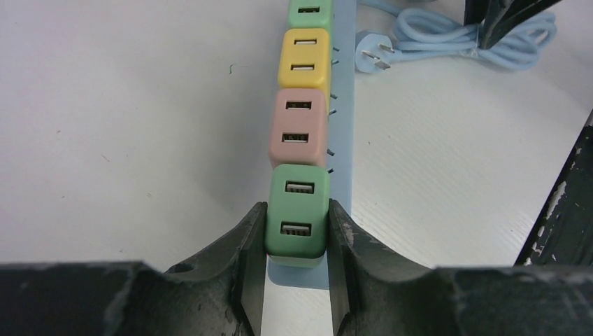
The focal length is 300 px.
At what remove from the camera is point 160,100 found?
0.801 feet

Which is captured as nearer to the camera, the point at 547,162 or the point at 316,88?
the point at 316,88

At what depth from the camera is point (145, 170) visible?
0.231 m

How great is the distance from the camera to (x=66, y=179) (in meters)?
0.220

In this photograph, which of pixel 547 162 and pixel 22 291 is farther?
pixel 547 162

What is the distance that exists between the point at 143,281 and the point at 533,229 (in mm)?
346

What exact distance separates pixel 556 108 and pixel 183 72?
0.375m

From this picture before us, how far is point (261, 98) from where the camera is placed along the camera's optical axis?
0.853 feet

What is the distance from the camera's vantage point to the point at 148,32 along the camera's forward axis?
254 mm

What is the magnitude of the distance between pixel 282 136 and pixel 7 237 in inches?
8.50

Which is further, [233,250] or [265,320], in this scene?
[265,320]

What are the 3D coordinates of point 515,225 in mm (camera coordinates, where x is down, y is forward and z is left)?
(53, 279, -200)

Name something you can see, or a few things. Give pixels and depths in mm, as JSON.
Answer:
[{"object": "pink plug", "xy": [298, 126], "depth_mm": 134}, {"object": "yellow plug", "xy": [304, 59], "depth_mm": 149}, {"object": "end green plug", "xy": [298, 211], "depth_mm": 123}, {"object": "strip", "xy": [343, 140], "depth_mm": 173}]

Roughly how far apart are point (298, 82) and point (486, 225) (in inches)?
9.17

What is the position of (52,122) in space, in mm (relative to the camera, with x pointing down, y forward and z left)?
(-35, 226, 188)

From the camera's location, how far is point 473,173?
28.2cm

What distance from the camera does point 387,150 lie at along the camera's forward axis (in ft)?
0.889

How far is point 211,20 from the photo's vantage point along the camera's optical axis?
26.7 centimetres
